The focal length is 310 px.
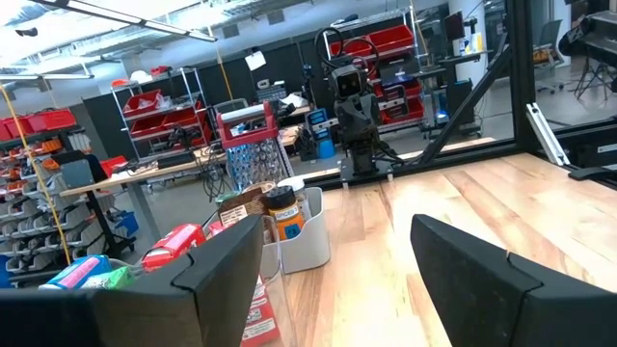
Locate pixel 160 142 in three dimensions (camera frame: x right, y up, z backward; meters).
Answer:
(-2.278, 0.521, -4.702)

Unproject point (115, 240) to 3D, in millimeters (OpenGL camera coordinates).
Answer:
(-1903, -621, -3007)

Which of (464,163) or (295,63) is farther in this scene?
(295,63)

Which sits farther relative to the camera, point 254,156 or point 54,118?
point 54,118

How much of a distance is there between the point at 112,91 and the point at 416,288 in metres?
5.442

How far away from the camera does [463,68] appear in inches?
142.02

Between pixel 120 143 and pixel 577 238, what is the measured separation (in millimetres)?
5531

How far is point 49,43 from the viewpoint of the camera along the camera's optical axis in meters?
4.306

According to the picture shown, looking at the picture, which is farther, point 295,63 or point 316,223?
point 295,63

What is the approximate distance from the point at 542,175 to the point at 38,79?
20.098ft

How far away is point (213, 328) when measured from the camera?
67mm

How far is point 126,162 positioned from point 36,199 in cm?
83.9

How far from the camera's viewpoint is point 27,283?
9.410 feet

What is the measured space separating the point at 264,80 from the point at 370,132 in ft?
13.527

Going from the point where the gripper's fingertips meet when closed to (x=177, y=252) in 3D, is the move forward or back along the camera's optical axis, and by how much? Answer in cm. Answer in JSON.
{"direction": "forward", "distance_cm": 22.7}

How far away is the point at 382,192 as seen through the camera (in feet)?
2.239

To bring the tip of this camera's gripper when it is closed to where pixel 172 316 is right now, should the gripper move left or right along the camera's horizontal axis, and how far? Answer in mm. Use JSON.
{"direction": "left", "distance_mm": 33}

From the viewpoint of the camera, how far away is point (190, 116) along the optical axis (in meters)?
4.669

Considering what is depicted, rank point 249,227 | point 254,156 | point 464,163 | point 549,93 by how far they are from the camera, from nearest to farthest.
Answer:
point 249,227, point 254,156, point 464,163, point 549,93

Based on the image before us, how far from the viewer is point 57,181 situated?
2.473 metres

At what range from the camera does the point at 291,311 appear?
385 mm

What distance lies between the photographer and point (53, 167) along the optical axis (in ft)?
8.172

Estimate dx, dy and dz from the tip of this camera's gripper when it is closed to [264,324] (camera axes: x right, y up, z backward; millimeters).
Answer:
(-60, -140, -224)

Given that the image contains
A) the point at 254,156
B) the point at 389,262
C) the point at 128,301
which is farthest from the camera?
the point at 254,156

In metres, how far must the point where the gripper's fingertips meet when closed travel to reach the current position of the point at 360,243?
0.407

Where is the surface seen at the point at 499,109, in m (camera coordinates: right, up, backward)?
(2.108, 0.751, -3.458)

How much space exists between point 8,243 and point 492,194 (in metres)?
3.865
